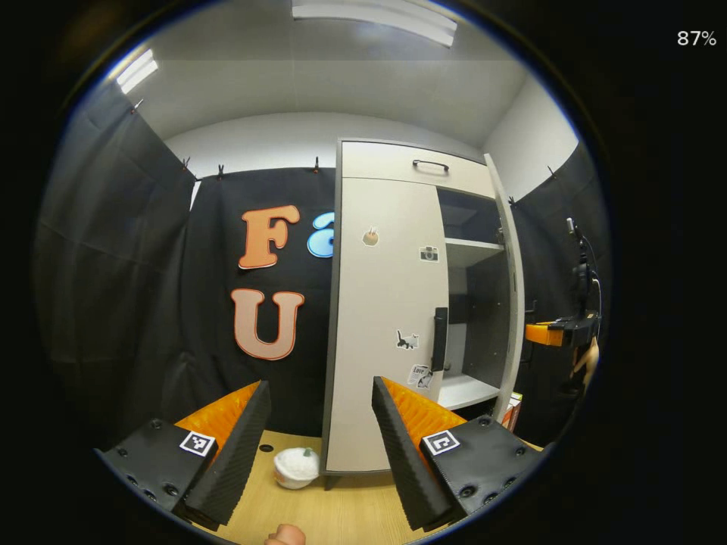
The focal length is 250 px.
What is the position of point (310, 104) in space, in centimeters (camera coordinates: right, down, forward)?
(-45.3, -208.9, 196.3)

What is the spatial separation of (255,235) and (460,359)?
1043mm

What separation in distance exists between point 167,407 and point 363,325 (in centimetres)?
81.3

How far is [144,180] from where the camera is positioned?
55.3 cm

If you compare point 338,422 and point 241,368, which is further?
point 241,368

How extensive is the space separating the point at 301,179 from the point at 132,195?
0.798 meters

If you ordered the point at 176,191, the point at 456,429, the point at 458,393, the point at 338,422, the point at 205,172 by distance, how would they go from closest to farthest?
the point at 456,429
the point at 338,422
the point at 458,393
the point at 176,191
the point at 205,172

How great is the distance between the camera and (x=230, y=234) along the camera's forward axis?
0.974 metres

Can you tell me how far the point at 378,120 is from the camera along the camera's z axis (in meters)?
2.227

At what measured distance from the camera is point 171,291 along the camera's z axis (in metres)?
0.731

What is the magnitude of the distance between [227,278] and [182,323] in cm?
30.5

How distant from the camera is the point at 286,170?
109.8cm

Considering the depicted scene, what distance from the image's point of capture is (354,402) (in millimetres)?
422

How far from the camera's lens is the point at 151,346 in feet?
1.822

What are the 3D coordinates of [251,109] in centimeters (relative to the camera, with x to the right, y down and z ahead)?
(-111.0, -207.1, 184.4)

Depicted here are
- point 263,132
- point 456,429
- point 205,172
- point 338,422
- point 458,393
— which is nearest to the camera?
point 456,429

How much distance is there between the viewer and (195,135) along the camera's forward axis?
5.686ft

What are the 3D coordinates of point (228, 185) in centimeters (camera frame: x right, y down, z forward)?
(-67.6, -52.6, 102.7)

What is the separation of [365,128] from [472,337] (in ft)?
8.030

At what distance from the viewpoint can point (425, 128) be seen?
241.0cm

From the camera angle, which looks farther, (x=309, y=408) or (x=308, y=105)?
(x=308, y=105)

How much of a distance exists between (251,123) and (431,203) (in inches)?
97.26

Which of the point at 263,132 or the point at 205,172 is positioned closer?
the point at 205,172
